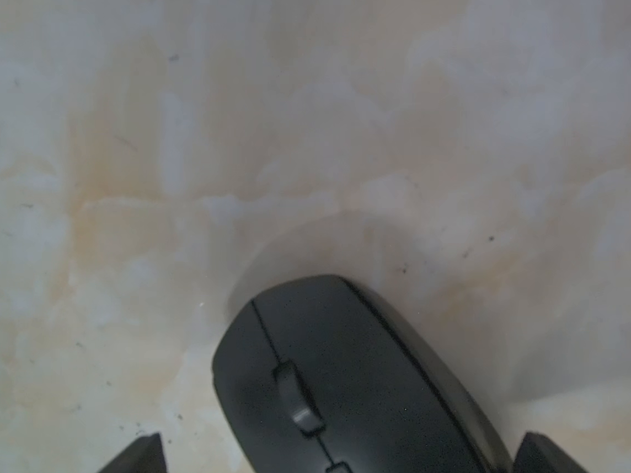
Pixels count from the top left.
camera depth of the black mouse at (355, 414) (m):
0.086
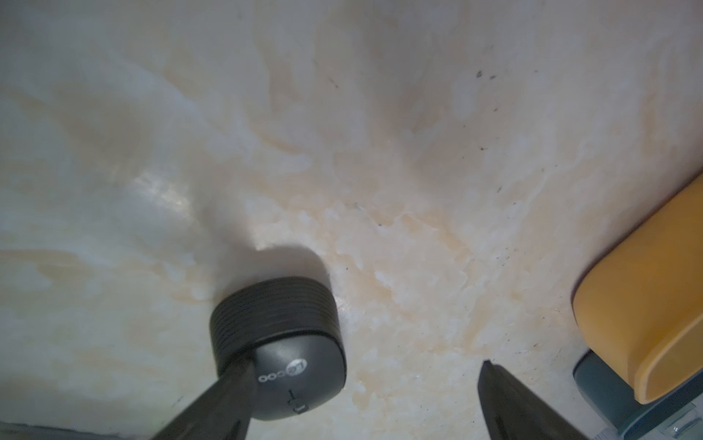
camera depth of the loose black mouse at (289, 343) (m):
0.103
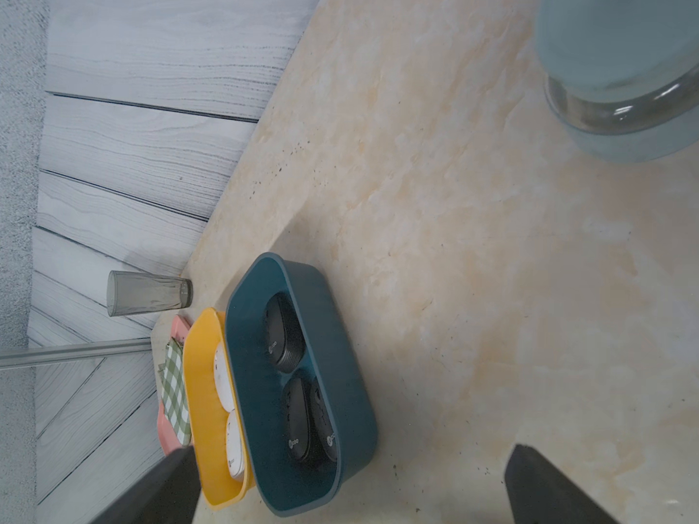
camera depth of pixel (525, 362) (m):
0.230
